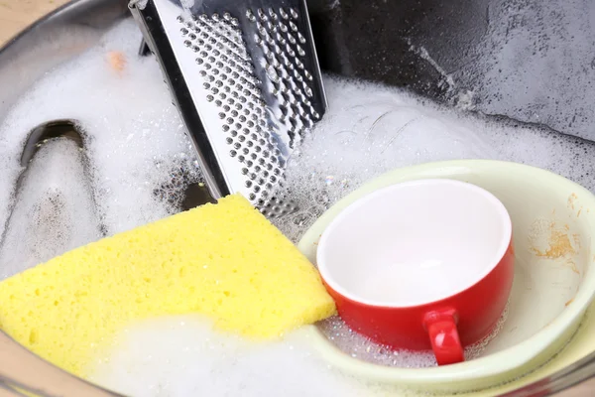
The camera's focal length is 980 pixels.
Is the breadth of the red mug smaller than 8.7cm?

nope

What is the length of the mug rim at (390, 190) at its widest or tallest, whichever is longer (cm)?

11cm

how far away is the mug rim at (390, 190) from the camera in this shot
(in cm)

56cm

